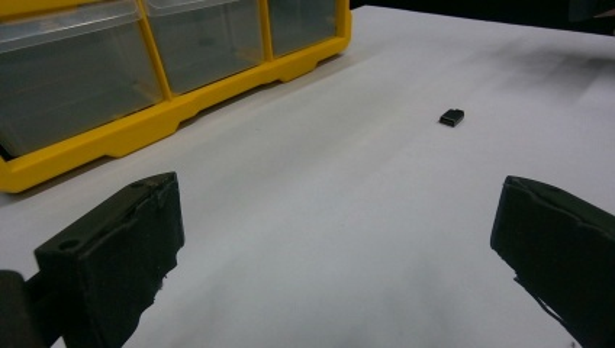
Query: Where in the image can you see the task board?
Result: not in the image
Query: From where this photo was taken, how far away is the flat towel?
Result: flat towel not found
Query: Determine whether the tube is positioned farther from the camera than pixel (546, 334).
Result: no tube visible
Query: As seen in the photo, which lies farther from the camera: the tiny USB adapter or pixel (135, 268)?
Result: the tiny USB adapter
